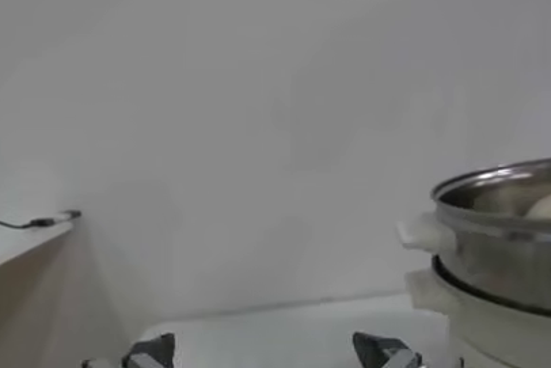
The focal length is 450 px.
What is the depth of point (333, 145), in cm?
70.3
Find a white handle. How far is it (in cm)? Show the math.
Position in the image: (422, 234)
Edges: (398, 233), (453, 233)
Apparent size = 453 − 398 = 55 px
Physical size ≈ 4.7 cm
Distance = focal length × physical size ÷ apparent size = 450 × 4.7 ÷ 55 = 38.5 cm
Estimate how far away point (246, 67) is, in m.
0.684
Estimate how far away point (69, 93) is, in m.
0.712
